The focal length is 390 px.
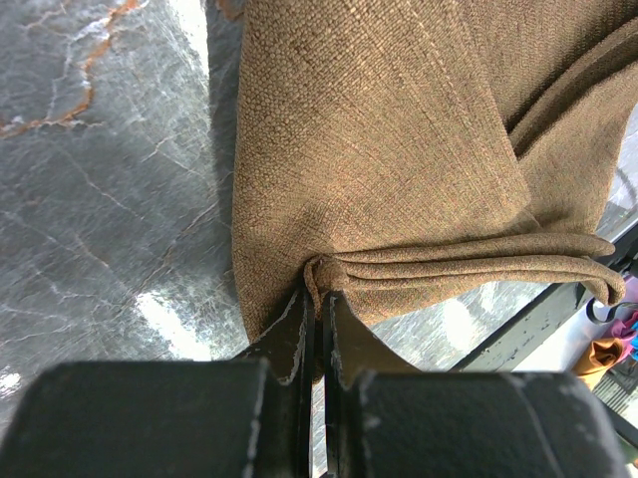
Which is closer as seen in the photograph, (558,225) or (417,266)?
(417,266)

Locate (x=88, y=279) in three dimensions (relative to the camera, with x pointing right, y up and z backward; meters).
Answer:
(-0.062, -0.010, -0.101)

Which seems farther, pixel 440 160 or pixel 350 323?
pixel 440 160

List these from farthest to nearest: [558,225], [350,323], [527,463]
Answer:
1. [558,225]
2. [350,323]
3. [527,463]

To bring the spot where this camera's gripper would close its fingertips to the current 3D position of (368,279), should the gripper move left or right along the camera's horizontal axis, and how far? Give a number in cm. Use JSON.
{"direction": "right", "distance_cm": 2.0}

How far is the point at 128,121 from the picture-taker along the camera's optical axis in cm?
8.6

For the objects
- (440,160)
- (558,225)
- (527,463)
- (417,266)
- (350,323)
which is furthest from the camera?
(558,225)

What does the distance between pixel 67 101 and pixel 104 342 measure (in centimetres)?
7.0

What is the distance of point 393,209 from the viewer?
0.150 m

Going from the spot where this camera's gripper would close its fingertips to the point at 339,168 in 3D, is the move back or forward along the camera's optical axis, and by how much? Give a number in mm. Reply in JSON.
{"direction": "back", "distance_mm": 24}

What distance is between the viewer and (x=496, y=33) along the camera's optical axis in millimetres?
137

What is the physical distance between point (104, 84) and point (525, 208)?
0.197 meters

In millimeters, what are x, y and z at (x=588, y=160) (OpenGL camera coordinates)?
(148, 45, -216)

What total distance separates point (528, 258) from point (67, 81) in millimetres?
208

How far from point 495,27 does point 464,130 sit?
36 mm

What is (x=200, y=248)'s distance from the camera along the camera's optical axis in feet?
0.380

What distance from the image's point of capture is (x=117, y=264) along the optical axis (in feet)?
0.339

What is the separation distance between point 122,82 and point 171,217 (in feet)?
0.118

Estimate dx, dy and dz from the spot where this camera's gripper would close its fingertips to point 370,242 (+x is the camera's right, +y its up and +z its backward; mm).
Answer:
(19, 18, -4)

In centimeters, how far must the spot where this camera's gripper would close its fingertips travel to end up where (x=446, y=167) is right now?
6.8

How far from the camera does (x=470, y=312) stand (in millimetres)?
276

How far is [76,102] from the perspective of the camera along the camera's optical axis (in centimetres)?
7.9

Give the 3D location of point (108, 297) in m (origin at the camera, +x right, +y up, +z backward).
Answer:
(-0.060, -0.016, -0.107)

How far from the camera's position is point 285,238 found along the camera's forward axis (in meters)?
0.128

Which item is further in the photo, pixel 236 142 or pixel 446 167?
pixel 446 167

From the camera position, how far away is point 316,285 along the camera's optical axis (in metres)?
0.138

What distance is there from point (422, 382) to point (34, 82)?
8.6 centimetres
